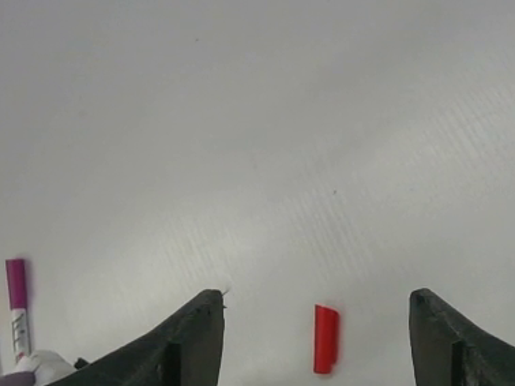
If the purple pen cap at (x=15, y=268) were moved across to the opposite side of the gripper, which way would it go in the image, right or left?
right
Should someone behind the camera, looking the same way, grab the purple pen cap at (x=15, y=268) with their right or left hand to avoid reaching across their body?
left
